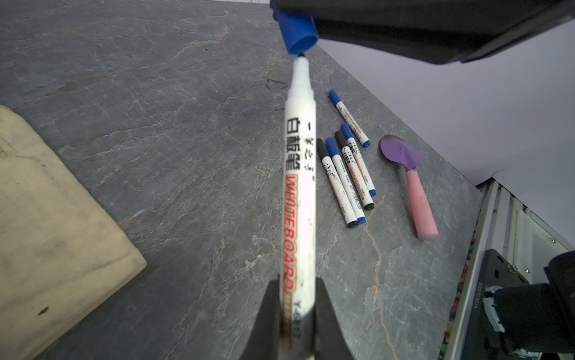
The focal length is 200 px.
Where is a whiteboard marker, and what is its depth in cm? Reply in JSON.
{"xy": [346, 208], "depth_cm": 26.6}
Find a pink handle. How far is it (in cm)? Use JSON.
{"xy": [426, 228], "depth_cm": 28.1}
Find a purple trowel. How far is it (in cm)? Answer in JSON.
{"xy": [400, 151], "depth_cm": 35.6}
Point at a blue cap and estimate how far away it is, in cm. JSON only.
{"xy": [298, 29], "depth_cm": 7.8}
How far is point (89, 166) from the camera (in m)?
0.20
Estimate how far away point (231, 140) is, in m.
0.28
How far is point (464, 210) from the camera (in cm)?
36.4
